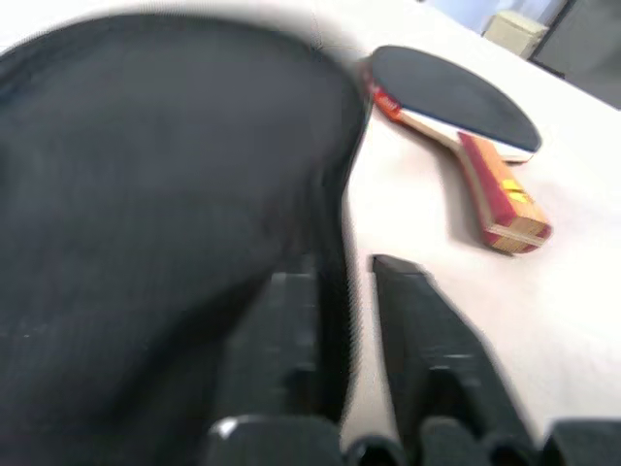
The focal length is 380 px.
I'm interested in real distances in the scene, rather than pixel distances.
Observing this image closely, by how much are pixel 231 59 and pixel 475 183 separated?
15.7cm

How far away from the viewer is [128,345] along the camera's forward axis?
0.283ft

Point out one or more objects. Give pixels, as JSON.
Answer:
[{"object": "table tennis paddle", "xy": [446, 91]}]

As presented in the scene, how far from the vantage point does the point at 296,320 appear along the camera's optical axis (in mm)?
64

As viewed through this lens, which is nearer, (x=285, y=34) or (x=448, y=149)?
(x=285, y=34)

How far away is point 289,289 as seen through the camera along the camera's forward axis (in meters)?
0.072

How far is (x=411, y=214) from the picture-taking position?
8.66 inches

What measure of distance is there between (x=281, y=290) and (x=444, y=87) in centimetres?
22.9

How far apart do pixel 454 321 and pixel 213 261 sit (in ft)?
0.201

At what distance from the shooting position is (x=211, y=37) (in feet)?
0.616

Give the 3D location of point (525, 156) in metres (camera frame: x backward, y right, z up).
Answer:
(-0.289, 0.164, 0.060)

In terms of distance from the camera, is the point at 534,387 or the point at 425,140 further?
the point at 425,140

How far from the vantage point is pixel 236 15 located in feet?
0.682

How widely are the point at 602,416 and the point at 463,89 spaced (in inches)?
8.89

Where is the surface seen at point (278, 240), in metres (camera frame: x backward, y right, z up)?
(-0.110, -0.009, -0.001)

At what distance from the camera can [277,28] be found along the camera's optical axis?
8.26 inches

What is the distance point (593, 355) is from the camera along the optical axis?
18.5cm

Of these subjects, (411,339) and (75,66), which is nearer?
(411,339)
